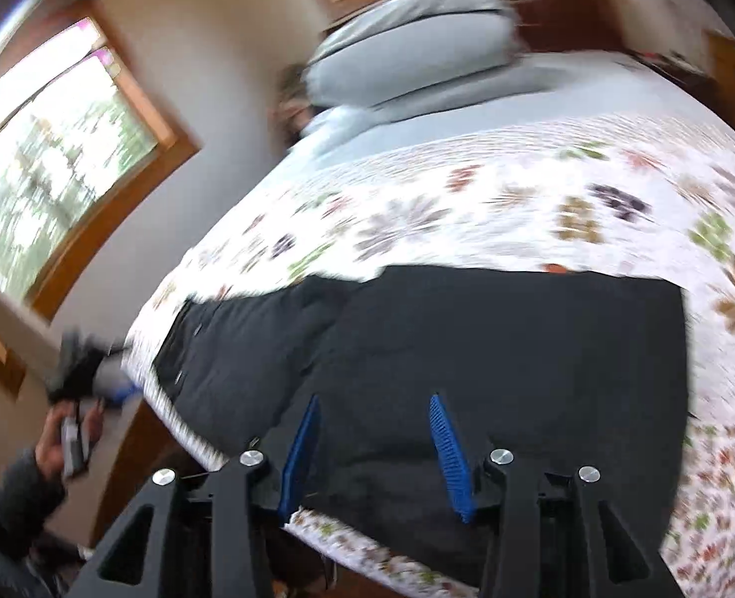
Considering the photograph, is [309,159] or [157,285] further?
[157,285]

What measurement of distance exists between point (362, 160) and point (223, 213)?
1329mm

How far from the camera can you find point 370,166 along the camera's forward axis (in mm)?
723

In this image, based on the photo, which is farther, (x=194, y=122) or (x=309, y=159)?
(x=194, y=122)

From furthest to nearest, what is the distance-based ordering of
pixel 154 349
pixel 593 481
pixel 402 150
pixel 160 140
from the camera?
1. pixel 160 140
2. pixel 402 150
3. pixel 154 349
4. pixel 593 481

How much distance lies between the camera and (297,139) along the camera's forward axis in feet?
6.772

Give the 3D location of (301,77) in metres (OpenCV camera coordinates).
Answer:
(-0.503, -1.669, 1.823)

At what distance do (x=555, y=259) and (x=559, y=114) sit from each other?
497 mm

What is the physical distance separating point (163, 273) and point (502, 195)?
170.2cm

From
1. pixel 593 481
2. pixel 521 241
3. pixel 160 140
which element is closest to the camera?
pixel 593 481

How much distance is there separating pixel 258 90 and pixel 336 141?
4.725 feet

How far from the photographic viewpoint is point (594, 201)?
0.902 ft

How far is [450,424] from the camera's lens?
0.305 feet

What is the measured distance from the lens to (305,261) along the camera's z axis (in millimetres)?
518

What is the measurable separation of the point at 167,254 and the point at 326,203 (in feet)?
4.269

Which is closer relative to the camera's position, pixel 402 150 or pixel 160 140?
pixel 402 150

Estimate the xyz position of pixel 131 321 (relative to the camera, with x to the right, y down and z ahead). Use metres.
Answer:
(-1.260, 0.090, 1.276)

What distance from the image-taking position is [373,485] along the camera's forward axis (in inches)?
6.62

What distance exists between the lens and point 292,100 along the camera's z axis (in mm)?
1845

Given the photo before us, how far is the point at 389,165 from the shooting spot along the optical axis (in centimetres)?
67.7

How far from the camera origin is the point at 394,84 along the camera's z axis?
79.0 cm

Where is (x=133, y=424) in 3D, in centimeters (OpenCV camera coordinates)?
(-130.5, 65.9, 121.4)

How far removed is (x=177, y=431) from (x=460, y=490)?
460mm
